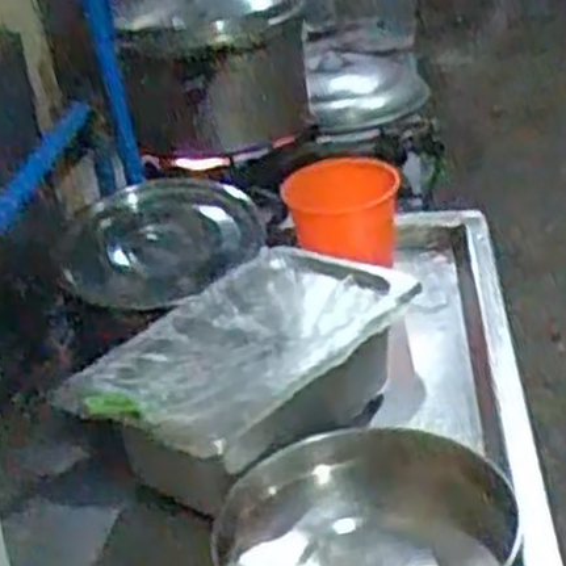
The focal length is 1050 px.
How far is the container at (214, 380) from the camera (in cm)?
83.7
